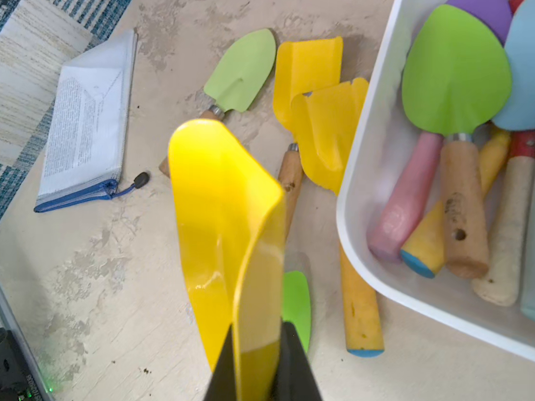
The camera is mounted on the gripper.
For a person facing the camera, which one is on their left, the yellow shovel at [325, 111] or the brown wooden handle at [463, 195]?
[a] the yellow shovel [b] the brown wooden handle
b
In image pixel coordinates, with x growing rightward, does the yellow shovel at [325, 111] have a smaller x value than the brown wooden handle at [463, 195]?
[a] no [b] yes
b
With view-space z negative in front of the camera, would the yellow shovel at [325, 111] or the brown wooden handle at [463, 195] have a z of greater magnitude? Pick the brown wooden handle at [463, 195] or the yellow shovel at [325, 111].
[a] the yellow shovel [b] the brown wooden handle
a
